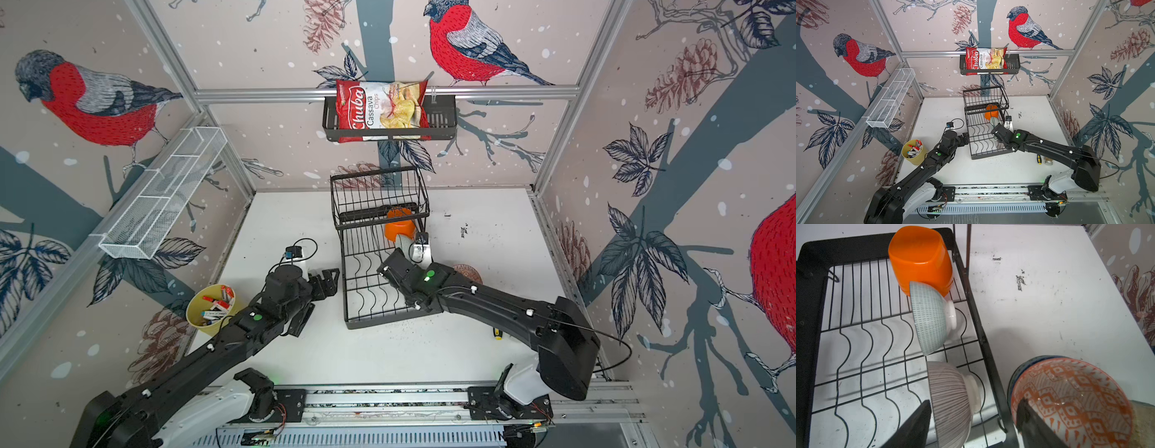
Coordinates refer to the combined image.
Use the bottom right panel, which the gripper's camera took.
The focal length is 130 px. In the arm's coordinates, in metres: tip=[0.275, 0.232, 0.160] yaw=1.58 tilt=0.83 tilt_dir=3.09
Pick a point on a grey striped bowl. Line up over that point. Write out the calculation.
Grey striped bowl: at (949, 404)
Where the gripper would land: (970, 398)
Offset right in the picture ≈ -0.022 m
Offset up in the picture ≈ -0.004 m
Picture right, in the arm's axes = (cos(yaw), sin(yaw)) = (cos(1.58), sin(1.58)) = (-0.009, 1.000)
Picture up, in the arm's axes = (-sin(yaw), cos(yaw)) = (-1.000, -0.009)
Move = offset right × picture right + offset up × picture up = -0.022 × (-0.009, 1.000) + (-0.004) × (-1.000, -0.009) = (0.004, -0.022) m
Goal = tip + move = (0.275, 0.232) + (0.004, -0.022) = (0.279, 0.210) m
Distance to move = √(0.004² + (-0.022)²) = 0.022 m
Lined up to begin with (within 0.02 m)? 0.022 ≥ 0.02, so no
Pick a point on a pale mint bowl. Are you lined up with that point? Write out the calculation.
Pale mint bowl: at (928, 317)
Where the gripper would land: (970, 398)
Offset right in the picture ≈ -0.056 m
Offset up in the picture ≈ 0.092 m
Picture right, in the arm's axes = (cos(yaw), sin(yaw)) = (cos(1.58), sin(1.58)) = (-0.009, 1.000)
Picture up, in the arm's axes = (-sin(yaw), cos(yaw)) = (-1.000, -0.009)
Move = offset right × picture right + offset up × picture up = -0.056 × (-0.009, 1.000) + 0.092 × (-1.000, -0.009) = (-0.091, -0.057) m
Goal = tip + move = (0.275, 0.232) + (-0.091, -0.057) = (0.184, 0.175) m
Distance to move = √((-0.091)² + (-0.057)²) = 0.107 m
Lined up (within 0.02 m)? 0.107 ≥ 0.02, so no
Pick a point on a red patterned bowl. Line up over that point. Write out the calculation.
Red patterned bowl: at (1071, 394)
Where the gripper would land: (970, 398)
Offset right in the picture ≈ 0.144 m
Offset up in the picture ≈ 0.001 m
Picture right, in the arm's axes = (cos(yaw), sin(yaw)) = (cos(1.58), sin(1.58)) = (-0.009, 1.000)
Picture up, in the arm's axes = (-sin(yaw), cos(yaw)) = (-1.000, -0.009)
Move = offset right × picture right + offset up × picture up = 0.144 × (-0.009, 1.000) + 0.001 × (-1.000, -0.009) = (-0.002, 0.144) m
Goal = tip + move = (0.275, 0.232) + (-0.002, 0.144) = (0.273, 0.376) m
Distance to move = √((-0.002)² + 0.144²) = 0.144 m
Lined up to begin with (within 0.02 m)? 0.144 ≥ 0.02, so no
